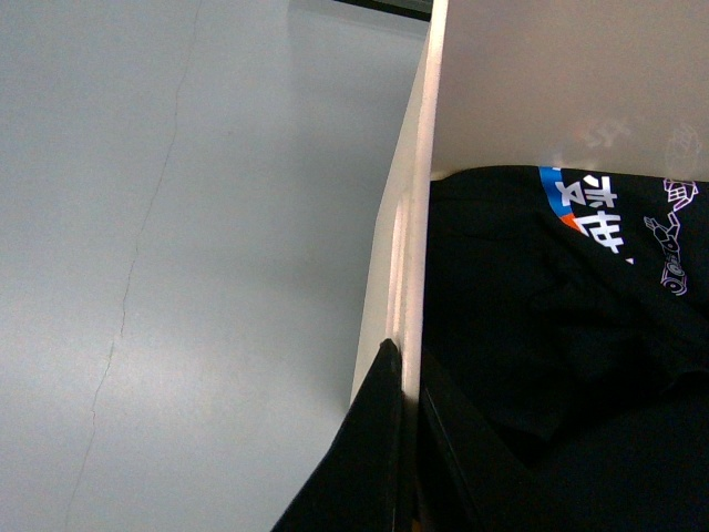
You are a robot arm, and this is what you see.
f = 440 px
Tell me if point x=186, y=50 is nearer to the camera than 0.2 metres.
no

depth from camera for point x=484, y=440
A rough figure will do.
0.07 metres

